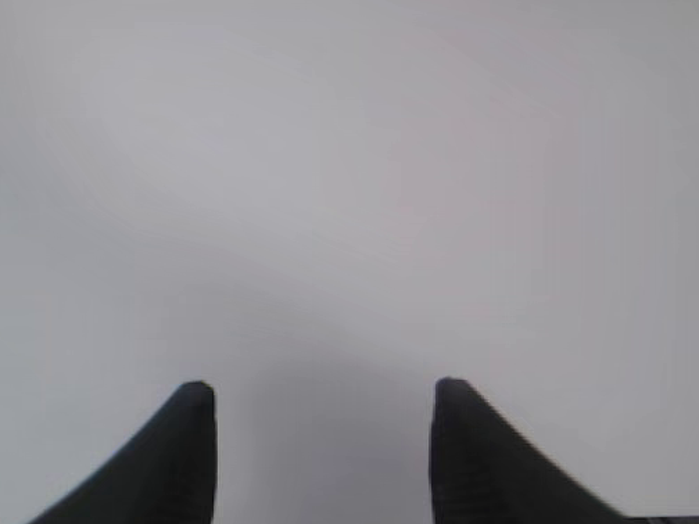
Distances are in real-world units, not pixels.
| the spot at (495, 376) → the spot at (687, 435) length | 9.0 cm |
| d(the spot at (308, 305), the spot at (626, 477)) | 15.8 cm |
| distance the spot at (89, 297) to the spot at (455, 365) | 15.5 cm |
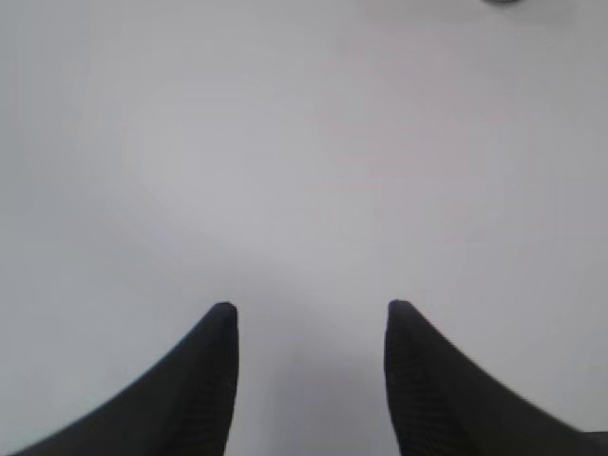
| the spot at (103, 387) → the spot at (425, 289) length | 21.5 cm |
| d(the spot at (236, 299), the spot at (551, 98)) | 26.4 cm |
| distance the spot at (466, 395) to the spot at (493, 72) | 31.0 cm |
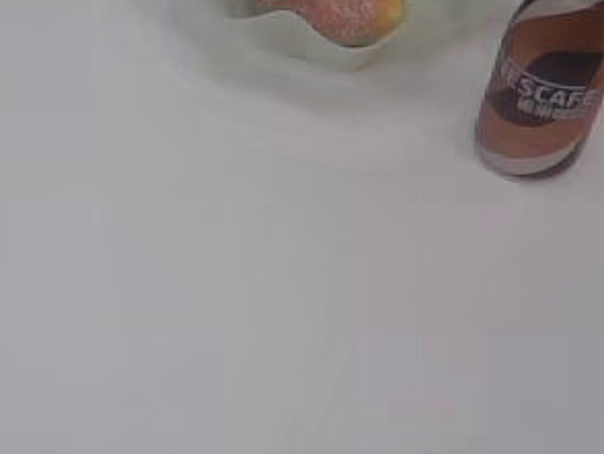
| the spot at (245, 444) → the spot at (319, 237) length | 12.6 cm |
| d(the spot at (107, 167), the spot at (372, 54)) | 16.7 cm |
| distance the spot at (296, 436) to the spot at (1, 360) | 13.8 cm |
